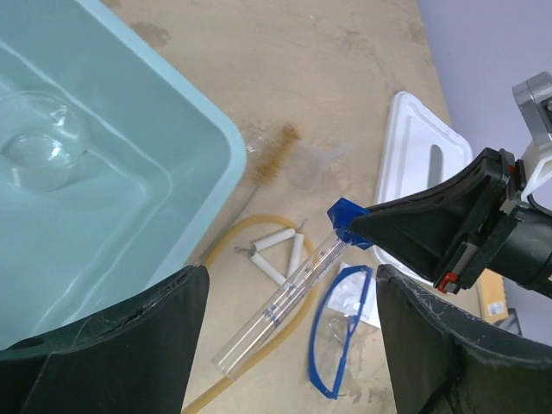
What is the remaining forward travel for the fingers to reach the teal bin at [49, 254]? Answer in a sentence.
The remaining forward travel before the fingers are even with the teal bin at [49, 254] is 9.2 cm.
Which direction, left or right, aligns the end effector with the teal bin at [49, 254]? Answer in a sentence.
With respect to the fingers, the teal bin at [49, 254] is located on the left.
